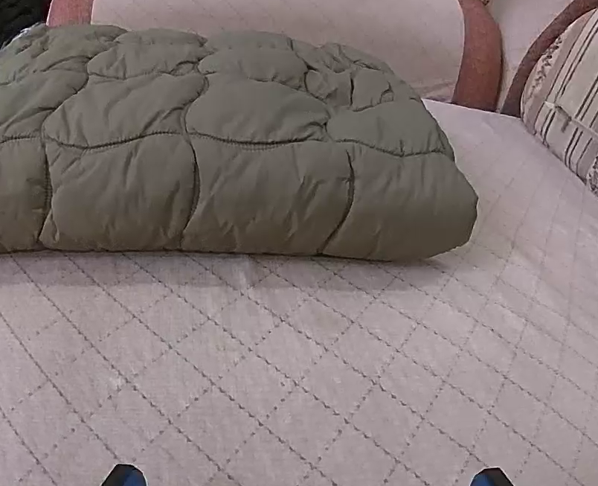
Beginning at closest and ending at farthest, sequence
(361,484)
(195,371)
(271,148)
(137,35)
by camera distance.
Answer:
1. (361,484)
2. (195,371)
3. (271,148)
4. (137,35)

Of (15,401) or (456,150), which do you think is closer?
(15,401)

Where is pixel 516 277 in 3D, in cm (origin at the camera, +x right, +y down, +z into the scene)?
(18.3, 2.2, 35.5)

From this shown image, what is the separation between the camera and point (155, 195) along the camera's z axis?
263mm

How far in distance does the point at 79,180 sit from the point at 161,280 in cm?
8.6

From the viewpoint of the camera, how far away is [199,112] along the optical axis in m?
0.284

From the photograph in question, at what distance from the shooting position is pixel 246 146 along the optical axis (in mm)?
275

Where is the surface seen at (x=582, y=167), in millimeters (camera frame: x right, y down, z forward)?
(426, -138, 598)

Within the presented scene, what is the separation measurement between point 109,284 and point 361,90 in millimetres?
266

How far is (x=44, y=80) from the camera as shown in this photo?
29.2 cm

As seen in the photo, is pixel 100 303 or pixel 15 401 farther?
pixel 100 303

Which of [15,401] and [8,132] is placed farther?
[8,132]

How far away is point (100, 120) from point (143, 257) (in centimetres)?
10.1

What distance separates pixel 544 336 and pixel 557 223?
0.210 meters

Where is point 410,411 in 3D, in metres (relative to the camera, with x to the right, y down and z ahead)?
(0.062, 0.092, 0.236)

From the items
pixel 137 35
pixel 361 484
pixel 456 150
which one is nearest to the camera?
pixel 361 484

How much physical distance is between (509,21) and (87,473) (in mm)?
975

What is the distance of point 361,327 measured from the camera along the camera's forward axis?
0.281 metres

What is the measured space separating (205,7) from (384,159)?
528 millimetres

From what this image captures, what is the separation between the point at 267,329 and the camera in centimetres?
26.8

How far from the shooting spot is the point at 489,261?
1.202 feet

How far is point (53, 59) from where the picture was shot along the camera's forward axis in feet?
1.072

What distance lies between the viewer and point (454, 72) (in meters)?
0.740
